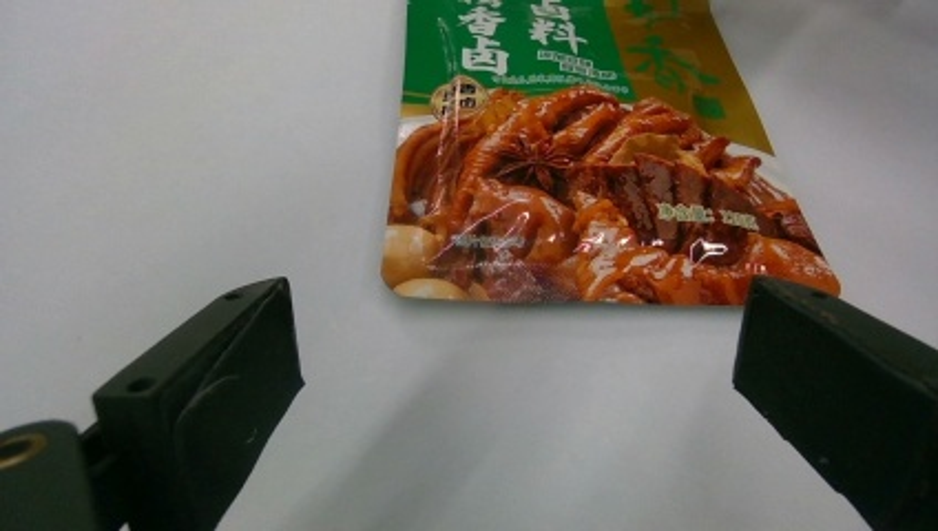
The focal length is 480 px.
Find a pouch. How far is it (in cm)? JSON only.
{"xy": [587, 189], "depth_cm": 18.1}
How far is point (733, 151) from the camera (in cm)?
20.3
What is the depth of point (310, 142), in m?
0.197
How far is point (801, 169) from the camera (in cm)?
21.0
